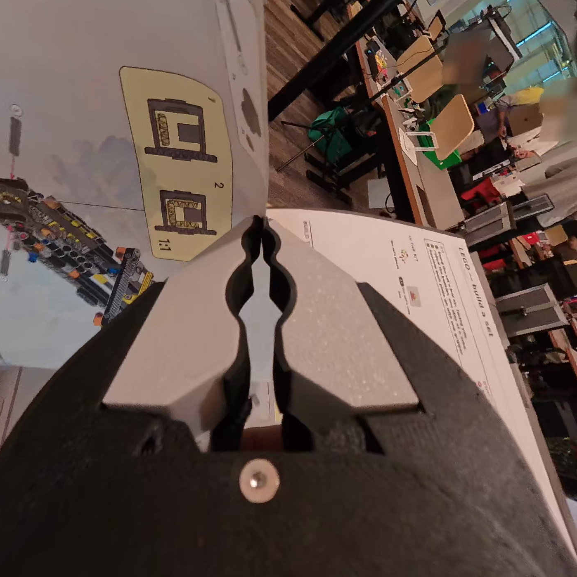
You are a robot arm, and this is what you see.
1. What depth does the camera see the point at (557,262) at?
311.0 cm
2. Of the white printed sheet at (424,283) and the point at (509,103), which lies nearer to the camera?
the white printed sheet at (424,283)
3. the depth at the point at (96,235)?
14.5 cm
4. What's the range from the camera to the point at (295,381)?
7.3 cm
5. Tell me the distance from the viewpoint to the point at (277,24).
300.1 cm
6. How much distance lies between the point at (509,103) and the white printed sheet at (424,283), point to point?
459.6 cm
7. whats closer to the camera the point at (366,8) or the point at (443,302)
the point at (443,302)
8. How far are the point at (277,24) and the point at (557,262) from each other?
339.5 cm
